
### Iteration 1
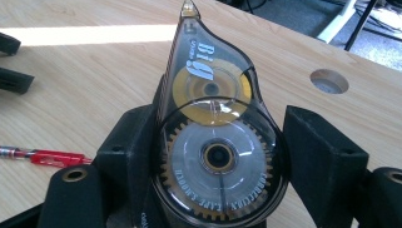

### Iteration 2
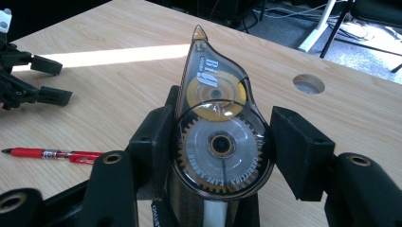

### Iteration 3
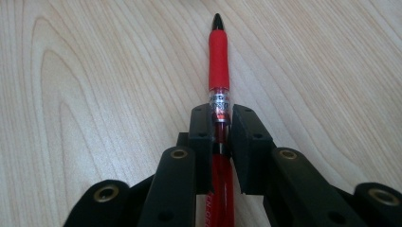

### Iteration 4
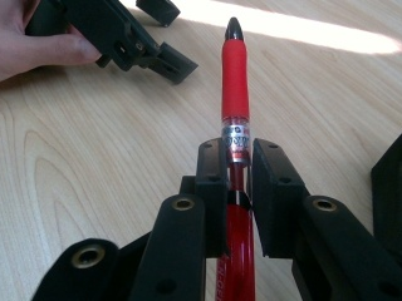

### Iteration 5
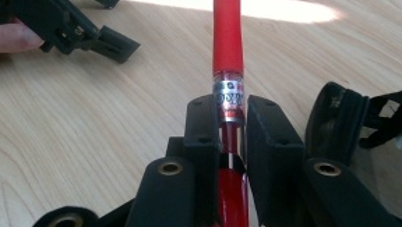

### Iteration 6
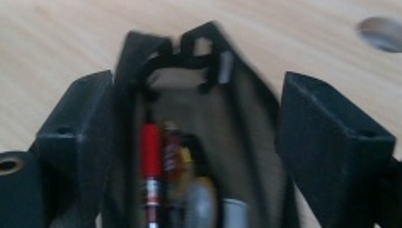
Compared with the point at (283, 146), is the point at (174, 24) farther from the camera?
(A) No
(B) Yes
B

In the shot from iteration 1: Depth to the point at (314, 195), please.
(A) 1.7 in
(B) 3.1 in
B

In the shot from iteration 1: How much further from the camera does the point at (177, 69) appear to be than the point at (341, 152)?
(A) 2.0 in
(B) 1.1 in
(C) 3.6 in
B

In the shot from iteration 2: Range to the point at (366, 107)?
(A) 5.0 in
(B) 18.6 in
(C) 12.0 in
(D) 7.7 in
C

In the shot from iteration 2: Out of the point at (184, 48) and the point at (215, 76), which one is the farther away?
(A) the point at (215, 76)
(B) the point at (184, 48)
B

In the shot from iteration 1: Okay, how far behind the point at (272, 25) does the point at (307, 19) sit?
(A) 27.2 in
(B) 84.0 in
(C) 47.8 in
C

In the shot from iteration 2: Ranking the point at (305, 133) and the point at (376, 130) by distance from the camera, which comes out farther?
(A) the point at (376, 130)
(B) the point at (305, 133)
A

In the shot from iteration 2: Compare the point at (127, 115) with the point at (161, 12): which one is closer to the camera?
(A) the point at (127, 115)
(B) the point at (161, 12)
A

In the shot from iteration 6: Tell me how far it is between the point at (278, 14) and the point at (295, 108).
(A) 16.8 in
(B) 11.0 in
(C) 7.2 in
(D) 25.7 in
B

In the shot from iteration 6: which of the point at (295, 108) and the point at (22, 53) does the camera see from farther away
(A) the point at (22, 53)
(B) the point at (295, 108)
A

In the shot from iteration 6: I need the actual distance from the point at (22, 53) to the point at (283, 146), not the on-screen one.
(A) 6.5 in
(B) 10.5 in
B

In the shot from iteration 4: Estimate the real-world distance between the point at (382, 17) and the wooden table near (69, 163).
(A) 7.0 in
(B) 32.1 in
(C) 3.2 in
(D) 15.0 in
D

